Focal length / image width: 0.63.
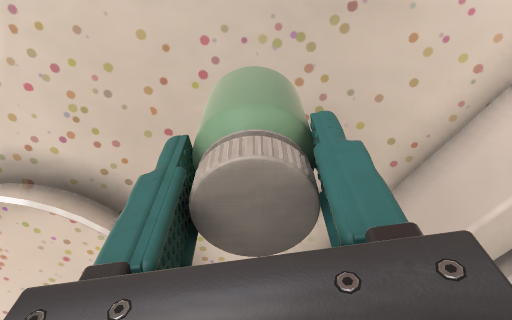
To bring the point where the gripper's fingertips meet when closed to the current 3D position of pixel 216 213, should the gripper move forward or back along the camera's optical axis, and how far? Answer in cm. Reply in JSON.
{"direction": "back", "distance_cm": 3.5}

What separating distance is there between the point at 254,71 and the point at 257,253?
92mm

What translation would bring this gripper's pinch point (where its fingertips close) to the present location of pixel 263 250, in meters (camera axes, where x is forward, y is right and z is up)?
(-0.025, 0.004, -0.040)

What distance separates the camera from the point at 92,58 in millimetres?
291

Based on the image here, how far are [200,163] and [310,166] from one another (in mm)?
43

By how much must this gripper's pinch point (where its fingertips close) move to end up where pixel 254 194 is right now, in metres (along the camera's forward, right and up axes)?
(-0.040, 0.000, -0.017)

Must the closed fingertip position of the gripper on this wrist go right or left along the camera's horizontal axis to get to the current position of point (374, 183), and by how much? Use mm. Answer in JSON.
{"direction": "right", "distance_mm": 35}

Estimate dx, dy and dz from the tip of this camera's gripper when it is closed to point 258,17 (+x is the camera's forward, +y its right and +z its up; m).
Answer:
(0.120, 0.003, 0.114)

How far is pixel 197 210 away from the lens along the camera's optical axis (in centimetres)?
11.8

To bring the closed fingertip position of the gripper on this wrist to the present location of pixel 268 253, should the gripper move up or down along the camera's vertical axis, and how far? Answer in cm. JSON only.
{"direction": "down", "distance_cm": 4.2}

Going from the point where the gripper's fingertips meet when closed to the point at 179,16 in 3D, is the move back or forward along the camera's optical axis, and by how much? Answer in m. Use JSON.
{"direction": "forward", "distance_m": 0.119}

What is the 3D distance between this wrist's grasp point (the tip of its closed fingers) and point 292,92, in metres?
0.037

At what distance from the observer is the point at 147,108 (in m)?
0.316

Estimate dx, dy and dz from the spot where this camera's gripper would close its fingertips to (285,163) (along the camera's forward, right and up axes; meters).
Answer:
(-0.046, 0.011, -0.006)

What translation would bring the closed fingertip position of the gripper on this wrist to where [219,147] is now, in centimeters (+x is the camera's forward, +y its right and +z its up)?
(-3.4, -1.2, 0.0)

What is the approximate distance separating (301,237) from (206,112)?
0.231 feet

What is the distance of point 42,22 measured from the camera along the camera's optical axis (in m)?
0.275

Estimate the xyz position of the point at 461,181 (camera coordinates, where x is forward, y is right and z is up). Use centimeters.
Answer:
(29.6, 18.5, -1.9)

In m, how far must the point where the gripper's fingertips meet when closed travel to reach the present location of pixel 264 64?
0.162

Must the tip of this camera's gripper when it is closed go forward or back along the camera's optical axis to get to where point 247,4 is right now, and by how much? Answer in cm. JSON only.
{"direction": "forward", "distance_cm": 11.4}
